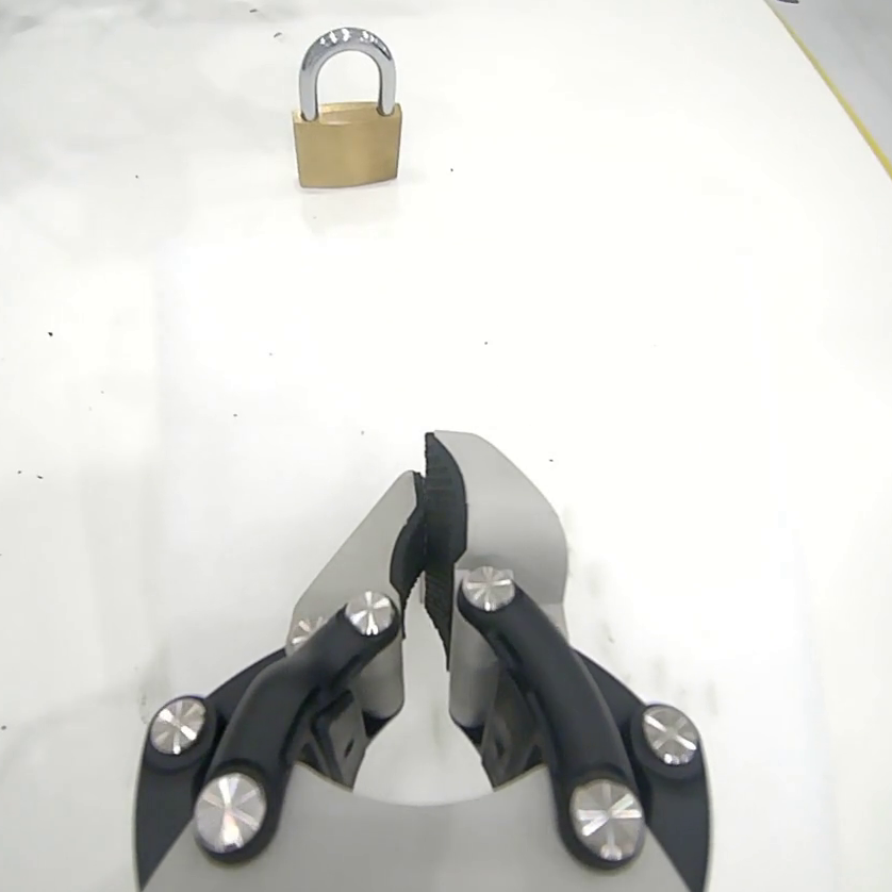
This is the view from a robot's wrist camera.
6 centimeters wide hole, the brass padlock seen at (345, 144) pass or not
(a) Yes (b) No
(a) Yes
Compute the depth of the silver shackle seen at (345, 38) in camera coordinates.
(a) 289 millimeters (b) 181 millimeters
(b) 181 millimeters
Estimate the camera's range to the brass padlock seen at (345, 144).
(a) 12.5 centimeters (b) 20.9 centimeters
(b) 20.9 centimeters
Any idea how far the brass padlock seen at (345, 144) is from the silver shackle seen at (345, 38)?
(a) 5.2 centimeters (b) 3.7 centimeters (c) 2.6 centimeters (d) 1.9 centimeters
(b) 3.7 centimeters
